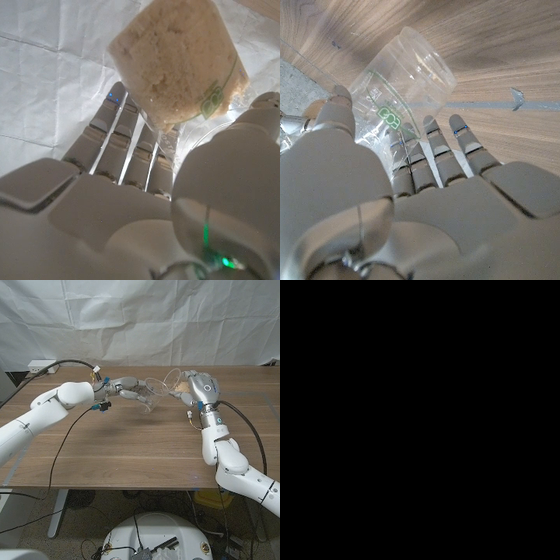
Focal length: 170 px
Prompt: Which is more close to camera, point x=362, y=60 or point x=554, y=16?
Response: Point x=554, y=16.

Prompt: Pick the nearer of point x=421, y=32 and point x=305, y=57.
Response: Point x=421, y=32.

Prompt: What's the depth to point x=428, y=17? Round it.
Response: Approximately 0.22 m.

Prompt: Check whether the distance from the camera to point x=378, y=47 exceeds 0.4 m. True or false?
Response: False.

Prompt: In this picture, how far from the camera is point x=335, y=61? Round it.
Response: Approximately 0.45 m.

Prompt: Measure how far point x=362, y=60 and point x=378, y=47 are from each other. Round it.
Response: Approximately 0.09 m.

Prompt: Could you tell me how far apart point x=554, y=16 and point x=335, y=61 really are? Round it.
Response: Approximately 0.46 m.

